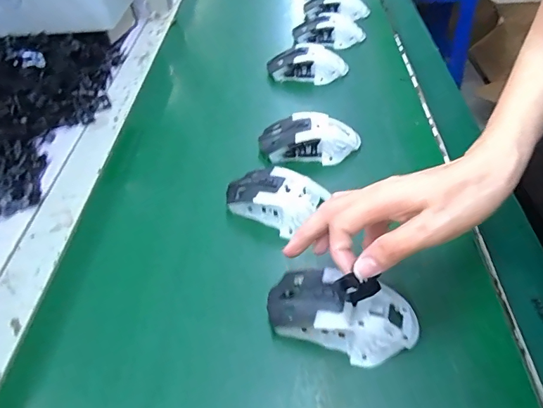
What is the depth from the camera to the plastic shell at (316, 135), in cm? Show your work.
Opposite edges: (258, 137), (361, 142)
True size across the line of sight ≈ 12.1 cm
Apparent size = sqrt((361 - 258)^2 + (142 - 137)^2) = 103 px
Focal length ≈ 400 px
Depth = focal length * true size / apparent size = 400 * 12.1 / 103 = 47.0 cm
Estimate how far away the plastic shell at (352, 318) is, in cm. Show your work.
Opposite edges: (272, 287), (415, 345)
True size across the line of sight ≈ 12.1 cm
Apparent size = sqrt((415 - 272)^2 + (345 - 287)^2) = 154 px
Depth = focal length * true size / apparent size = 400 * 12.1 / 154 = 31.4 cm
